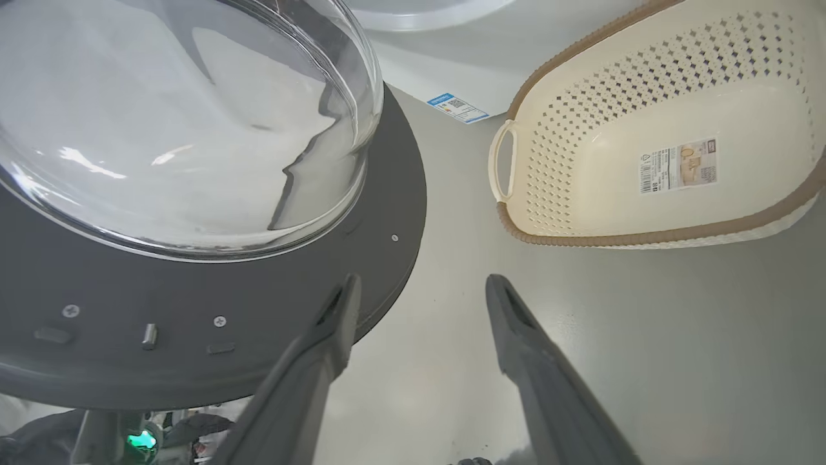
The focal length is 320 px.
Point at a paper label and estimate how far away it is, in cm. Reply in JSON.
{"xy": [681, 166], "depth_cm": 38.4}
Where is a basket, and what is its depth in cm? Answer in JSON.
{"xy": [663, 124], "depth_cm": 40.5}
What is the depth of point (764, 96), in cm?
31.3
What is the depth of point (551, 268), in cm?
54.0
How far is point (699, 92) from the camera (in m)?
0.365
